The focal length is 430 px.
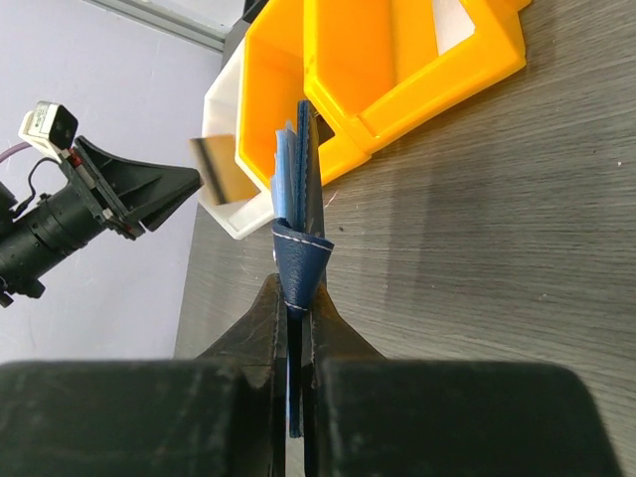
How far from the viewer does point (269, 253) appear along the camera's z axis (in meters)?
0.49

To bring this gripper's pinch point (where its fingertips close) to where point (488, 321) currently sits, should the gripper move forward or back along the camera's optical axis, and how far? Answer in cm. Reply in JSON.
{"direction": "forward", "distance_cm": 9.5}

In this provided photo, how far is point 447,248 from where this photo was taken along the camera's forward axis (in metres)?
0.28

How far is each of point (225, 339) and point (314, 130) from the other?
7.1cm

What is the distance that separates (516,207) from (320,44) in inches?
6.70

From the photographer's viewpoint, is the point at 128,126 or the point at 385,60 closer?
the point at 385,60

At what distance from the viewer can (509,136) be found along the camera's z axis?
0.25 meters

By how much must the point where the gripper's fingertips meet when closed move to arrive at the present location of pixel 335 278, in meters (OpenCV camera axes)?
(0.022, 0.018, 0.225)

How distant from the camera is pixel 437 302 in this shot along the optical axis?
0.905 ft

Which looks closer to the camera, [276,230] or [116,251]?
[276,230]

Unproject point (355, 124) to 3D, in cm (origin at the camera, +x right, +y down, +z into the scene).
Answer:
(2.5, -7.9, 29.8)

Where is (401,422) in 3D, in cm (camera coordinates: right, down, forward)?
(0.6, 1.4, 3.2)

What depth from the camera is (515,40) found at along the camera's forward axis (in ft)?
0.74

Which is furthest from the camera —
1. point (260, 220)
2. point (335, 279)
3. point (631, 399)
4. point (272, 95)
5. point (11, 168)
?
point (11, 168)

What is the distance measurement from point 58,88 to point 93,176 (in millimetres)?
429

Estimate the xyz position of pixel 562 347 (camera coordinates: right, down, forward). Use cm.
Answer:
(11.8, 5.2, 20.8)

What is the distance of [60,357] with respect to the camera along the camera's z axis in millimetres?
710

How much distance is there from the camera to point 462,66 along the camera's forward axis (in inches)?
9.41

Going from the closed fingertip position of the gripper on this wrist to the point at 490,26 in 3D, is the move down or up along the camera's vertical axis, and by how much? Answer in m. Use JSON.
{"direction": "up", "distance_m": 0.124}

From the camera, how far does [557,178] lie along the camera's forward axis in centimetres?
22.3

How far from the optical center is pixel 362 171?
0.37 m

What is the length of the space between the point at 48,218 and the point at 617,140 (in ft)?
1.39

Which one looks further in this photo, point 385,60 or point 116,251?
point 116,251

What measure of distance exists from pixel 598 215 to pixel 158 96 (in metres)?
0.76

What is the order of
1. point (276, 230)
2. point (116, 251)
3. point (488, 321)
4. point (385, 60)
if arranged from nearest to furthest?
point (276, 230) → point (488, 321) → point (385, 60) → point (116, 251)

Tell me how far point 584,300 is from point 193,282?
607 millimetres

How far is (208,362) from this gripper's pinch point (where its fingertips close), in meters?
0.12
